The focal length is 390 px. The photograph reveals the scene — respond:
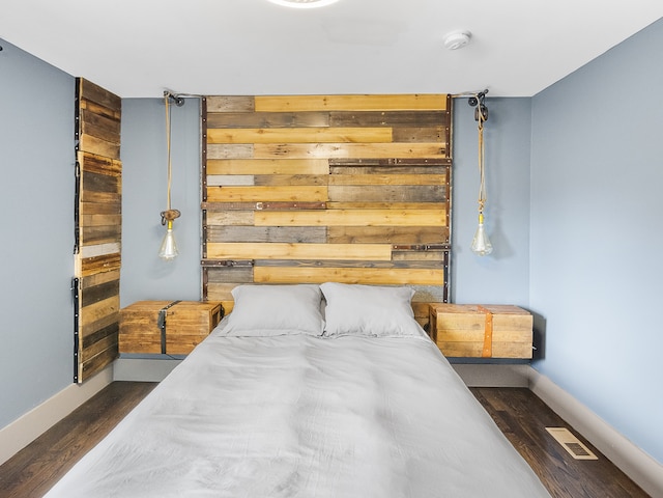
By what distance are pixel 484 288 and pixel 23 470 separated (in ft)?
11.2

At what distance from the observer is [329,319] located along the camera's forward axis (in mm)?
2838

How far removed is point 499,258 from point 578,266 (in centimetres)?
71

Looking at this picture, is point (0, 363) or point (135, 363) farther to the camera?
point (135, 363)

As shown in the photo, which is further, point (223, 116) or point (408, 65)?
point (223, 116)

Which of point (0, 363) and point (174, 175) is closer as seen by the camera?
point (0, 363)

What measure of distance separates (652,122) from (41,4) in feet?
10.6

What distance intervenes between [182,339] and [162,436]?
166 centimetres

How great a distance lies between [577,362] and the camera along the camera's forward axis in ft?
8.93

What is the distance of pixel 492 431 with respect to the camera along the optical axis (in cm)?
154

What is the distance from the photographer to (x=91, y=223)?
3.03 metres

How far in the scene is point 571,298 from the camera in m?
2.80

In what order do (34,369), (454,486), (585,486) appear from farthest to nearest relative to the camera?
(34,369) > (585,486) > (454,486)

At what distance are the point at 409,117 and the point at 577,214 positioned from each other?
4.89ft

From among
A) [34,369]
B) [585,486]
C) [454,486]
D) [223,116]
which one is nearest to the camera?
[454,486]

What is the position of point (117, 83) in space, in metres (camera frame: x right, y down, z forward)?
(-1.67, -1.29, 3.02)

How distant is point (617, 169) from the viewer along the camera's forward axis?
2.35 meters

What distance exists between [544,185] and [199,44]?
2.74 meters

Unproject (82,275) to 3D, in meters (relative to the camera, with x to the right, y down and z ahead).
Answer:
(-1.88, 0.20, 2.93)

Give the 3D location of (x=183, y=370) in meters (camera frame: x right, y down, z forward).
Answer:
(-0.80, 0.66, 2.09)

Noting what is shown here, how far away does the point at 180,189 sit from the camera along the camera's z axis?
341cm

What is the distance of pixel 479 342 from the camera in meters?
3.01

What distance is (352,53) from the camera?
2459mm
